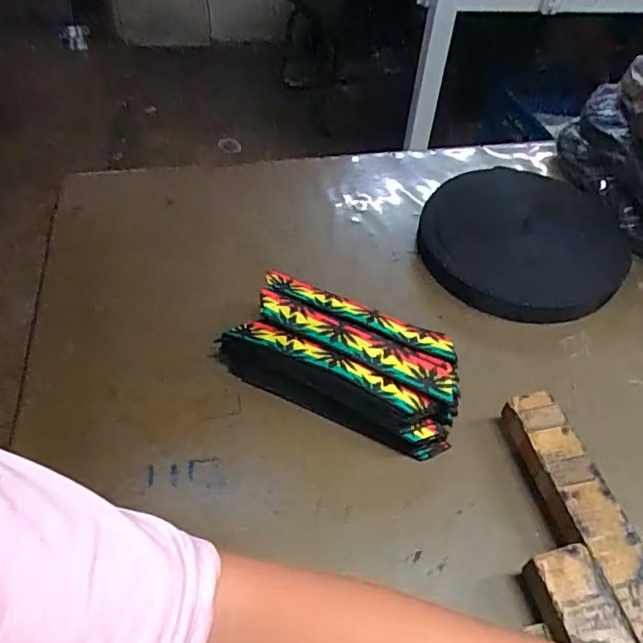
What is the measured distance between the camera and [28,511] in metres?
0.211

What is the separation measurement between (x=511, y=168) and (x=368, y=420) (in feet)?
1.369

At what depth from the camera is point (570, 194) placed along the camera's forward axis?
2.145 ft

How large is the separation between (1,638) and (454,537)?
294 mm

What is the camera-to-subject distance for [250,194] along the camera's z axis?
0.773 metres

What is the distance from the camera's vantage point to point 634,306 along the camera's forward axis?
0.557 metres

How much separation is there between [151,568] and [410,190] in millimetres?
571

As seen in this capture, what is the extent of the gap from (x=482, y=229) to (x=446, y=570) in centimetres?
35.5

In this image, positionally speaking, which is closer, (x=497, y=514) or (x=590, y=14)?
(x=497, y=514)

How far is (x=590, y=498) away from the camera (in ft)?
1.233

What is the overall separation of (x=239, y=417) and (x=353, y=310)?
128 millimetres

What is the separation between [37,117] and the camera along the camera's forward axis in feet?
2.251

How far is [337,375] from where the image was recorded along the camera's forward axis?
42.1 centimetres

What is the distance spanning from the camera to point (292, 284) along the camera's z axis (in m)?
0.481

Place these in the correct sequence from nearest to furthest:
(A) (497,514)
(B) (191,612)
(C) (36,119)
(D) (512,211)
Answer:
1. (B) (191,612)
2. (A) (497,514)
3. (D) (512,211)
4. (C) (36,119)

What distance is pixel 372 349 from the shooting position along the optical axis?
0.429m

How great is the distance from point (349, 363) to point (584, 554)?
19.9 cm

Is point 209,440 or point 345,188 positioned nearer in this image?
point 209,440

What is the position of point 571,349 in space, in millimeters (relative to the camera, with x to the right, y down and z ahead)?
(232, 26, 516)

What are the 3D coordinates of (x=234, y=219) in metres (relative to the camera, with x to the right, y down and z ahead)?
(-0.127, -0.149, 0.813)

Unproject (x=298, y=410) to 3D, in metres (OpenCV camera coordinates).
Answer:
(-0.020, 0.075, 0.467)

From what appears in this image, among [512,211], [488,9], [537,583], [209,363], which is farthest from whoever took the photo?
[488,9]

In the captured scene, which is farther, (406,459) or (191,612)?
(406,459)
